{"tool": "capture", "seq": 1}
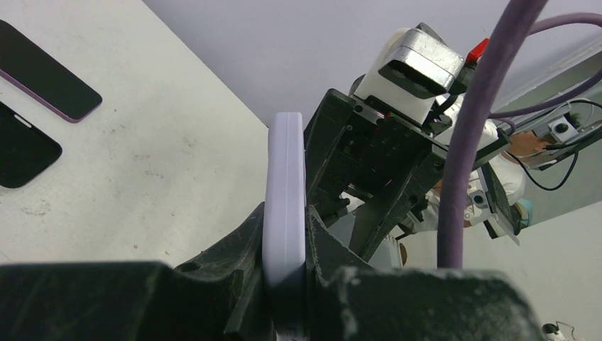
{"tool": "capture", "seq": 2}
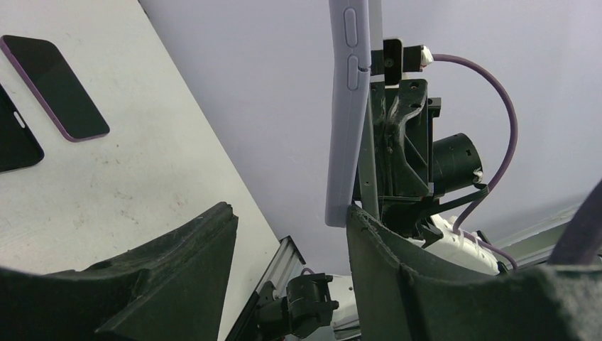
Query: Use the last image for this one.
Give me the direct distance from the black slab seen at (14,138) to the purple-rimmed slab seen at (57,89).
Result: 4.1 in.
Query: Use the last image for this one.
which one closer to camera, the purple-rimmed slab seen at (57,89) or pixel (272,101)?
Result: The purple-rimmed slab seen at (57,89).
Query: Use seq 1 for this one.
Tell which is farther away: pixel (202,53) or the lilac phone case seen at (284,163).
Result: Pixel (202,53).
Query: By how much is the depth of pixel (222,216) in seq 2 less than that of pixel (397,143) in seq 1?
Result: 4.6 in.
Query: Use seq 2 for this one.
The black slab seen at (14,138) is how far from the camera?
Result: 13.0 in.
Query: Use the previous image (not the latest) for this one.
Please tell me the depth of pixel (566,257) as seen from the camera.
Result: 80.3 in.
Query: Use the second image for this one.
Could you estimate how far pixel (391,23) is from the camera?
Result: 27.8 in.
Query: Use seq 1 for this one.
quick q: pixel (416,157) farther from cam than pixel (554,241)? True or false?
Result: False.
